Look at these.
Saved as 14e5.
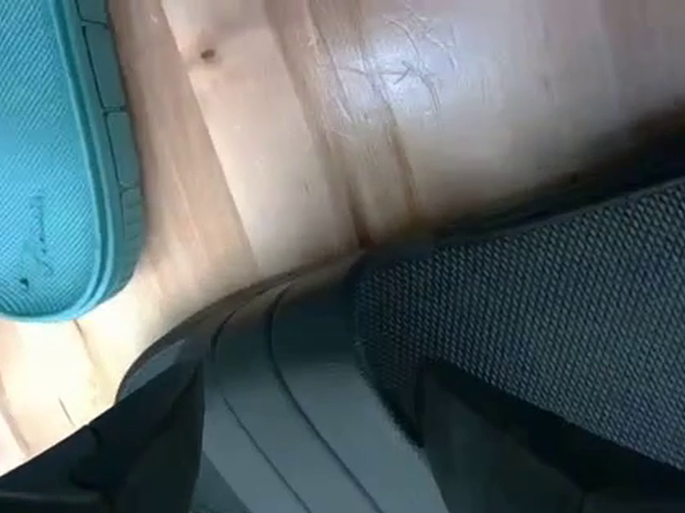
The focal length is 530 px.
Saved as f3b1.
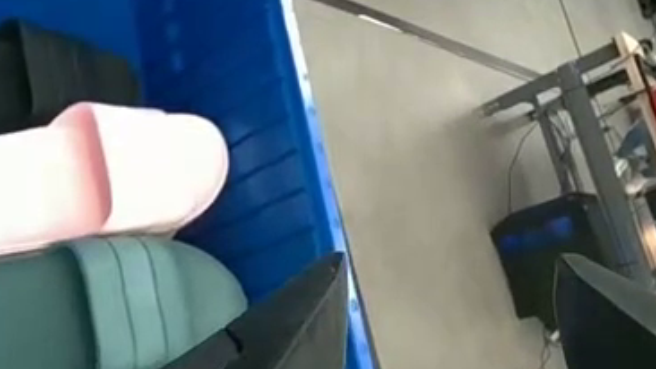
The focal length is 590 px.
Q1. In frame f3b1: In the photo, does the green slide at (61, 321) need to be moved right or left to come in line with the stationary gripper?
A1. Right

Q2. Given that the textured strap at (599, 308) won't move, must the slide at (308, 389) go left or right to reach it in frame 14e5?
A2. Right

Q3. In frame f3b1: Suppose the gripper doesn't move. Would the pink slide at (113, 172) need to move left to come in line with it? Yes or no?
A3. No

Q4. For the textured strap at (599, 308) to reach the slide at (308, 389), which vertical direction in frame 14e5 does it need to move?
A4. Down

